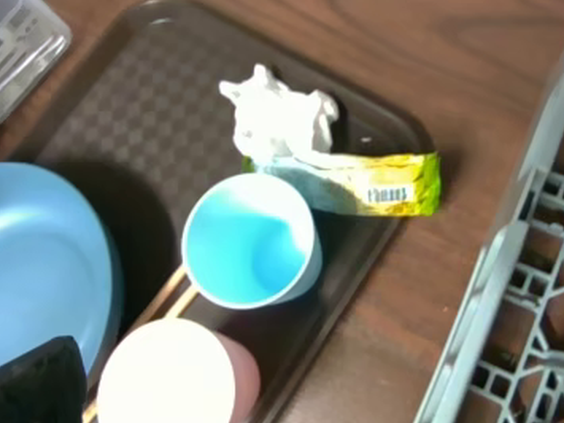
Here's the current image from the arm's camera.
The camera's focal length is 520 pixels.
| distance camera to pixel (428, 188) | 31.7 cm |
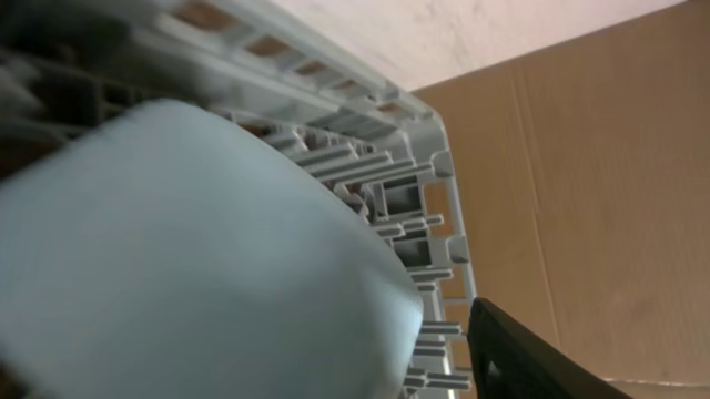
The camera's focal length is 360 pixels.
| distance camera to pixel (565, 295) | 43.6 cm |
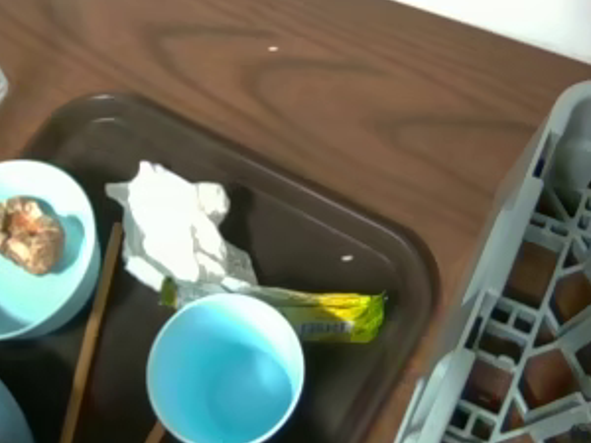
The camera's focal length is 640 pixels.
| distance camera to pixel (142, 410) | 38.1 cm |
